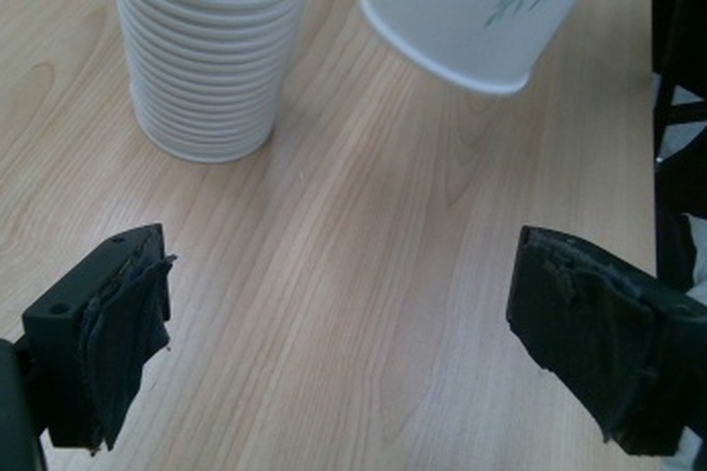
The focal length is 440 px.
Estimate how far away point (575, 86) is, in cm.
31.1
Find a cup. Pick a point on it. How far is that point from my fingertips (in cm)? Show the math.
Where the fingertips would meet: at (332, 273), depth ≈ 11.4 cm
Cup: at (206, 45), depth ≈ 15.7 cm
Forward = object depth - fingertip depth = 15.7 - 11.4 = 4.3 cm
Right of the fingertips ≈ -4.1 cm
Down from the fingertips ≈ -7.8 cm
Total distance = sqrt(forward^2 + right^2 + down^2) = sqrt(4.3^2 + (-4.1)^2 + (-7.8)^2) = 9.8 cm
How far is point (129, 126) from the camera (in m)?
0.219
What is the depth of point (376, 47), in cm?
28.4
